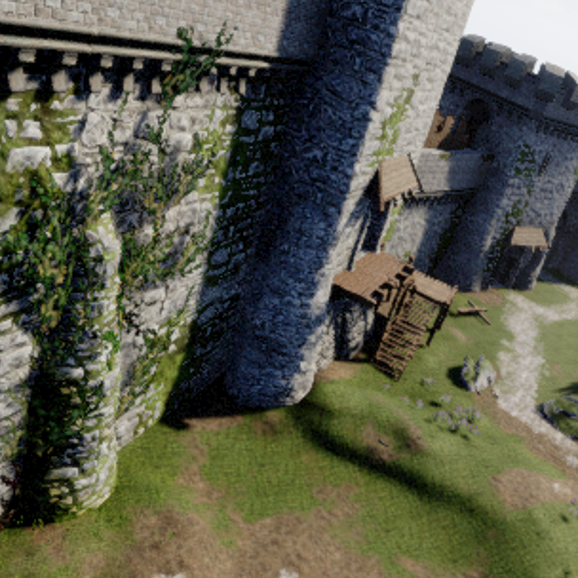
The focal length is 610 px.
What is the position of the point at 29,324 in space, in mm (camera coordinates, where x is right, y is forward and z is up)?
(-5986, 16098, -952)

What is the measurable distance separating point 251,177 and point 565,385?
2595 centimetres

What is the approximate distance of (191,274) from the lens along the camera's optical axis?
22.0m

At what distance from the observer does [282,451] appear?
25.1 metres

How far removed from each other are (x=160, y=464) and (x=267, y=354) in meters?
6.15

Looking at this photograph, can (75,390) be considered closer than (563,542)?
Yes

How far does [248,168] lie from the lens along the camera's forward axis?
22449 millimetres

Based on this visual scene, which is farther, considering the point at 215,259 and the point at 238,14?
the point at 215,259

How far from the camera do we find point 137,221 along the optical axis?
18162 mm

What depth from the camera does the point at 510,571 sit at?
68.5 ft

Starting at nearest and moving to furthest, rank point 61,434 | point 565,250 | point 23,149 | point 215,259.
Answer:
point 23,149
point 61,434
point 215,259
point 565,250

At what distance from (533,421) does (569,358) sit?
37.7 ft

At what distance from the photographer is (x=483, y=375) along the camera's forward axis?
34.3m

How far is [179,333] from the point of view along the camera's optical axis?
907 inches

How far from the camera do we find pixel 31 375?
1692 centimetres

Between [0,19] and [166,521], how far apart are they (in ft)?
47.4

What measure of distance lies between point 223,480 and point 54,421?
7.41 metres

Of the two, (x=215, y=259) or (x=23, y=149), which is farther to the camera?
(x=215, y=259)

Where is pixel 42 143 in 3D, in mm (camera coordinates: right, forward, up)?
(-4887, 14255, 2913)

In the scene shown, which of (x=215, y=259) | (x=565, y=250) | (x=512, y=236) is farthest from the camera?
(x=565, y=250)

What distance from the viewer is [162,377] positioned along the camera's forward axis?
915 inches

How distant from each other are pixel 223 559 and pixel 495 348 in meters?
26.1

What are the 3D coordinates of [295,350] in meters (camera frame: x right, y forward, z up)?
(0.44, 25.73, -2.66)
